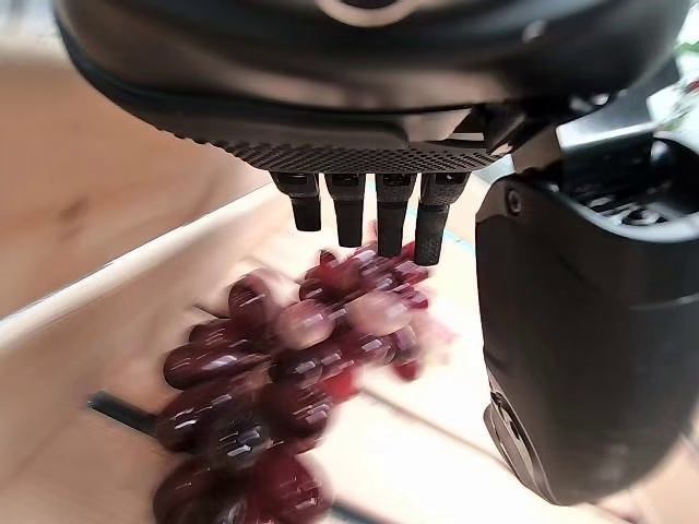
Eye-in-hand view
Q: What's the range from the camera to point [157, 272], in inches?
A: Somewhere near 6.5in.
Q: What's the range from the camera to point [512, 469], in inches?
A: Somewhere near 4.2in.
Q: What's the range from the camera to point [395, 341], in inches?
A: Somewhere near 7.1in.
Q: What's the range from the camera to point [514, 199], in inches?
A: Somewhere near 2.6in.
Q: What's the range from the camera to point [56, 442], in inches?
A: Somewhere near 5.4in.
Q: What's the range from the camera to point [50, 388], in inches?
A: Somewhere near 5.3in.
